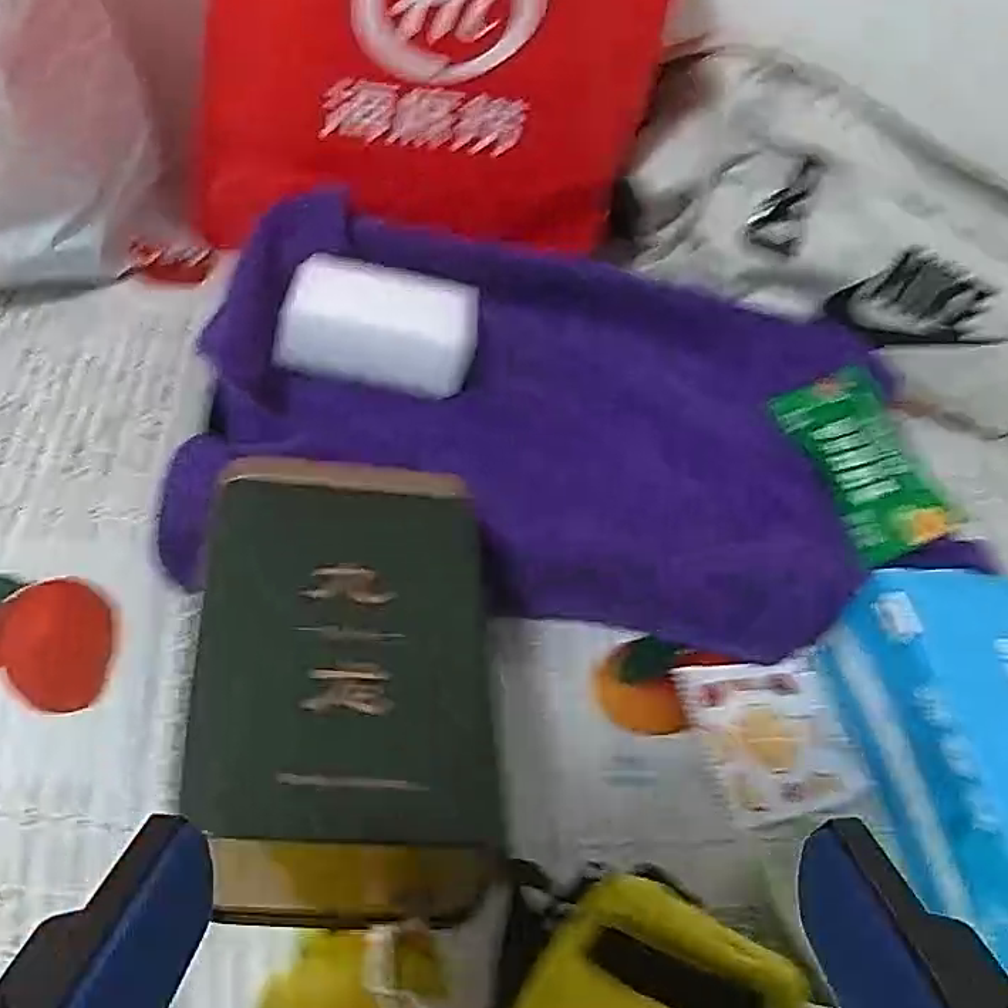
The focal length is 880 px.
(1) If the white sponge at column 380, row 320 is tapped gently on its right side as the camera sees it, so it shifts a bit, are the blue tissue pack at column 1005, row 747 and the white sponge at column 380, row 320 further apart or closer together afterwards?
Solution: further apart
(2) If the two vertical halves of the frame changed places, would the part of the dark green box at column 337, row 690 be found to the right of the centre line?
Solution: yes
(3) If arms enter from the left and right edges of the photo and the nearer arm always does the grasp, should the left arm take the dark green box at column 337, row 690?
Solution: yes
(4) If a person looks straight into the lens, is the white sponge at column 380, row 320 on their right side relative to the blue tissue pack at column 1005, row 747?
Solution: yes
(5) Looking from the bottom of the picture upward, is the blue tissue pack at column 1005, row 747 seen earlier than the white sponge at column 380, row 320?
Solution: yes
